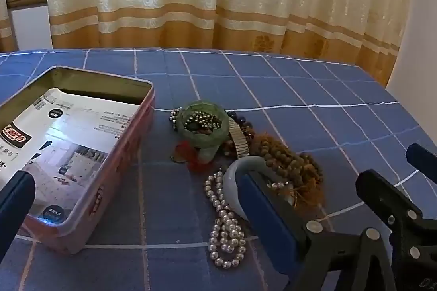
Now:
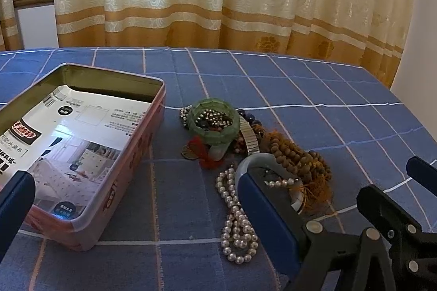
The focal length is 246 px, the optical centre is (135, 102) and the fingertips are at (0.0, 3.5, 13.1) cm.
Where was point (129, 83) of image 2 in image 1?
[119, 85]
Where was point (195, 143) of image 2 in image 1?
[184, 146]
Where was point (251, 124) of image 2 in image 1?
[241, 126]
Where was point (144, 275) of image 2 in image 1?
[130, 279]
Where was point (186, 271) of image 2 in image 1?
[172, 275]
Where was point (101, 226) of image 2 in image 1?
[89, 230]
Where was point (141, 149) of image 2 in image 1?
[128, 152]
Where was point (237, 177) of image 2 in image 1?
[225, 180]
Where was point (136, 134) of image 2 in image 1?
[123, 137]
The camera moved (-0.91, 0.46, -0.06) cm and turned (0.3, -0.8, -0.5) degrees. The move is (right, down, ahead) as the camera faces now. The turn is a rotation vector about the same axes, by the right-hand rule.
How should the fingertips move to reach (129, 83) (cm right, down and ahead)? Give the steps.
In image 1: (119, 85)
Lens distortion: small
Without the rotation = (119, 85) rotated by (-0.3, 0.8, 0.5) degrees = (123, 86)
Shift in x = 123 - 129 = -6 px, too small to triangulate
Depth by eye: about 30.7 cm
Right of the camera = (x - centre x) * depth / focal length = (129 - 135) * 30.7 / 246 = -0.7 cm
Down from the camera = (y - centre y) * depth / focal length = (83 - 102) * 30.7 / 246 = -2.4 cm
Offset = (right, down, depth) - fingertips = (-0.7, -2.4, 30.7) - (0.0, 3.5, 13.1) = (-0.7, -5.9, 17.6) cm
Between the fingers? no
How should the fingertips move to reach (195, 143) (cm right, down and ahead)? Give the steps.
In image 1: (184, 146)
Lens distortion: small
Without the rotation = (184, 146) rotated by (-0.3, 0.8, 0.5) degrees = (187, 148)
Shift in x = 187 - 195 = -8 px, too small to triangulate
Depth by eye: about 22.3 cm
Right of the camera: about 5.6 cm
Down from the camera: about 3.8 cm
Offset = (right, down, depth) - fingertips = (5.6, 3.8, 22.3) - (0.0, 3.5, 13.1) = (5.6, 0.3, 9.2) cm
Between the fingers? no
